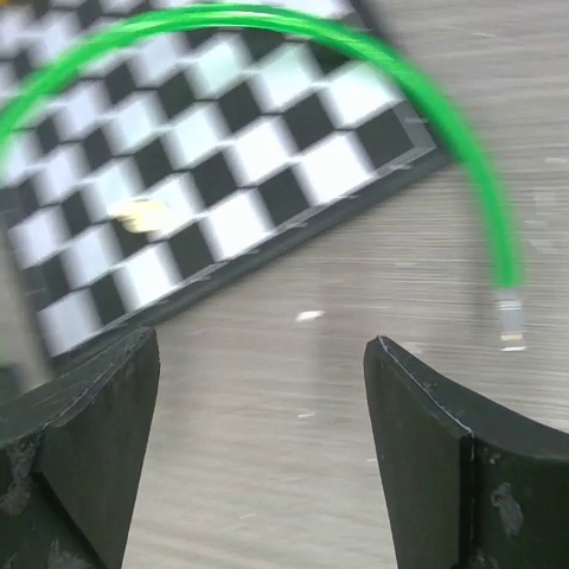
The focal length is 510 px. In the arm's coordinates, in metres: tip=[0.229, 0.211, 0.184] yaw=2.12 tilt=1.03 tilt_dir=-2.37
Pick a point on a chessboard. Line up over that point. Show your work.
Chessboard: at (231, 127)
Going straight down, the gripper lands at: (365, 342)
Gap right in the picture ≈ -0.082 m
Gap up in the picture ≈ 0.140 m
Picture right, in the arm's axes = (cos(yaw), sin(yaw)) = (cos(2.12), sin(2.12)) = (-0.522, 0.853)
Picture up, in the arm's axes = (-sin(yaw), cos(yaw)) = (-0.853, -0.522)
Move = gap right × picture right + gap up × picture up = -0.082 × (-0.522, 0.853) + 0.140 × (-0.853, -0.522) = (-0.077, -0.143) m
Target = tip + move = (0.229, 0.211) + (-0.077, -0.143) = (0.152, 0.068) m
Length of the move = √((-0.077)² + (-0.143)²) = 0.162 m
Lined up already (within 0.02 m)? 0.162 ≥ 0.02, so no
